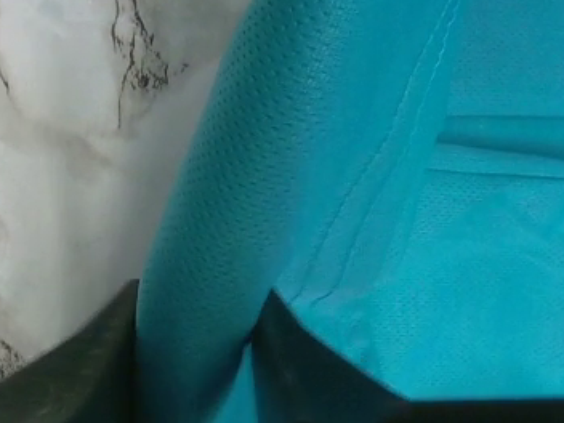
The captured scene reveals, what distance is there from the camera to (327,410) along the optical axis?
0.248ft

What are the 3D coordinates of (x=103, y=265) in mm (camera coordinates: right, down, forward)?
(-46, 14, 159)

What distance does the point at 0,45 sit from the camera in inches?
5.55

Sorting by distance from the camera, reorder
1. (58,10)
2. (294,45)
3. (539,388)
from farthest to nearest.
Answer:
(539,388) → (58,10) → (294,45)

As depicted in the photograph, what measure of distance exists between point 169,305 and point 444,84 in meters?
0.10

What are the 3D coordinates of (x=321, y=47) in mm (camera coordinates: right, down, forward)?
(6, -27, 105)

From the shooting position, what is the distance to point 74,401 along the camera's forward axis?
77mm

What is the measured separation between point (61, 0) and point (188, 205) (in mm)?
69

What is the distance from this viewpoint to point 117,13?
14.8 cm

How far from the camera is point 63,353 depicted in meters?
0.10

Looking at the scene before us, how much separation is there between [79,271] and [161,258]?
0.06 m

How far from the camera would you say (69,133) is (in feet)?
0.49

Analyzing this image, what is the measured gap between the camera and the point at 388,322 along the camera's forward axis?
180 millimetres

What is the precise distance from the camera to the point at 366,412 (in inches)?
2.94

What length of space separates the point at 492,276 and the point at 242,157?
10.7 cm

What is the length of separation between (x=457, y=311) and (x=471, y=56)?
7.1 centimetres

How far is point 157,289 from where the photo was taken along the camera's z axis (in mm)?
112

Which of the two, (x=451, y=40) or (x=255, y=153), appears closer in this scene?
(x=255, y=153)

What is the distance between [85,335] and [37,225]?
5.7 centimetres

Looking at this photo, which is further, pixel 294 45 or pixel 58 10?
pixel 58 10

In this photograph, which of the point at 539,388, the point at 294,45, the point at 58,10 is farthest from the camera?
the point at 539,388

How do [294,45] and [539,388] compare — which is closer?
[294,45]

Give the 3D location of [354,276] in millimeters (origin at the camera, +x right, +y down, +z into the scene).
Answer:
(19, 17, 171)
